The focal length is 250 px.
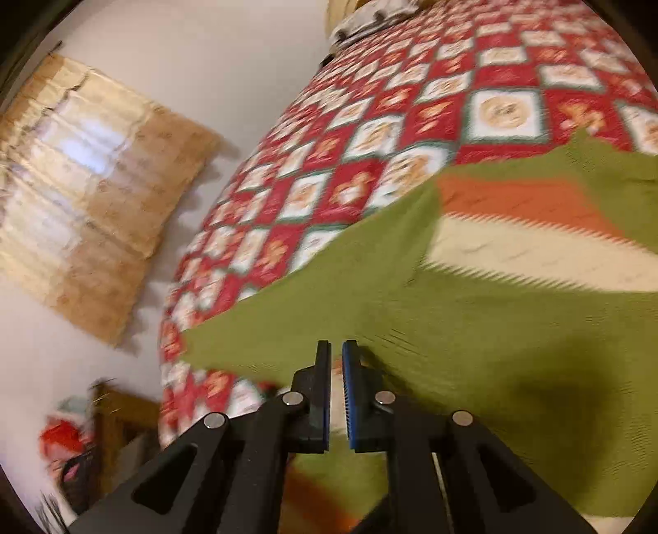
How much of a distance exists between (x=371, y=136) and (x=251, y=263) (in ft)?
0.859

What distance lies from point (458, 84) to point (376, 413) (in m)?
0.385

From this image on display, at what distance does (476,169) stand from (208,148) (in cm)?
164.8

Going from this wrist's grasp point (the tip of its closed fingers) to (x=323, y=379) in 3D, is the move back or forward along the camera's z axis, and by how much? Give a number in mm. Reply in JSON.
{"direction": "back", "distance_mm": 40}

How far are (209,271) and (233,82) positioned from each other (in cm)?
161.6

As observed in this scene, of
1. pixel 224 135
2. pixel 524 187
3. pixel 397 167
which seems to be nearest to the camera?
pixel 524 187

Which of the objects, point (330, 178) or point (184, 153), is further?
point (184, 153)

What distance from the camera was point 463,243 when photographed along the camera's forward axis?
14.6 cm

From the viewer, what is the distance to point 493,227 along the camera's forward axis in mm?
137

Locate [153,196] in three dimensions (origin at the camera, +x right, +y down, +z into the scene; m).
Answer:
(-1.063, -0.519, 1.168)

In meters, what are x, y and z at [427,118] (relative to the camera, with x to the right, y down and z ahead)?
(0.115, -0.199, 0.241)

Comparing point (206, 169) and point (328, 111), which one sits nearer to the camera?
point (328, 111)

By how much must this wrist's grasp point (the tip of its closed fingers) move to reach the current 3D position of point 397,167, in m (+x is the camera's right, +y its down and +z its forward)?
(0.068, -0.157, 0.109)

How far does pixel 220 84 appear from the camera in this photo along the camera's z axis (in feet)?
3.947

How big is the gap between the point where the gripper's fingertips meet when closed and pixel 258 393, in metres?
0.156

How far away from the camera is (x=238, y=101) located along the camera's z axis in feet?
4.373

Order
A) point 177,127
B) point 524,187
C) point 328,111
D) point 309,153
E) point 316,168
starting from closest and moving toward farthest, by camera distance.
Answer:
1. point 524,187
2. point 316,168
3. point 309,153
4. point 328,111
5. point 177,127

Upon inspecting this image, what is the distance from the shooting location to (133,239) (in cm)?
113.6

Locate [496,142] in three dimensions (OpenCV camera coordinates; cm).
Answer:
(15.2, -12.9, 16.8)

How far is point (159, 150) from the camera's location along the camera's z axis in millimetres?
1117

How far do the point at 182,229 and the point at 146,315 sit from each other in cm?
62.0

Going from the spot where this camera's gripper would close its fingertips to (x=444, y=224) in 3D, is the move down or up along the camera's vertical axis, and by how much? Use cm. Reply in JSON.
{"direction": "up", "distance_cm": 7.8}

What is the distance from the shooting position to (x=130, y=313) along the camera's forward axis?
1244mm

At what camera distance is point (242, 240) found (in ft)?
1.510

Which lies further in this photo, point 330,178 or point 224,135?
point 224,135

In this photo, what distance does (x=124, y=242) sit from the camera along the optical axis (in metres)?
1.101

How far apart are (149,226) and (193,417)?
133.1 cm
